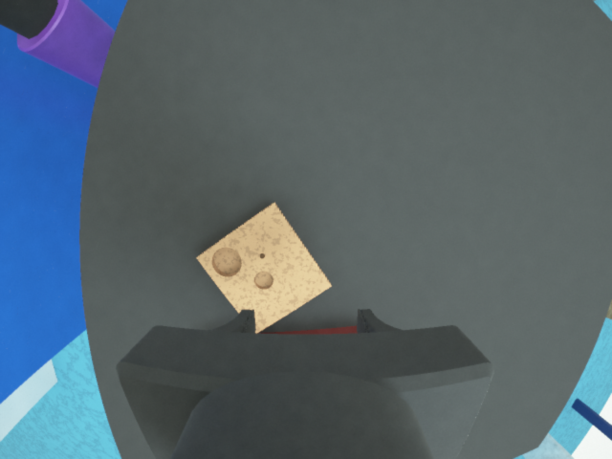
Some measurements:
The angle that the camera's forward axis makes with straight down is 10 degrees.
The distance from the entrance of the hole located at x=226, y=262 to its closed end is 0.9cm.
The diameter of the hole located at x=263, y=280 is 1.6cm.
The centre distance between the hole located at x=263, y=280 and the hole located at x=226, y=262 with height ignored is 3.4cm.
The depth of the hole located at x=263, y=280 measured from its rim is 0.6cm.
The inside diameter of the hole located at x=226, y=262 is 2.5cm.
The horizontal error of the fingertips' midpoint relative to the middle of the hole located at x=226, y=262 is 5.9cm.
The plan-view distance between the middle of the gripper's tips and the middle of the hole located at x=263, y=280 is 2.8cm.
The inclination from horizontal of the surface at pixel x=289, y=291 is 0 degrees.
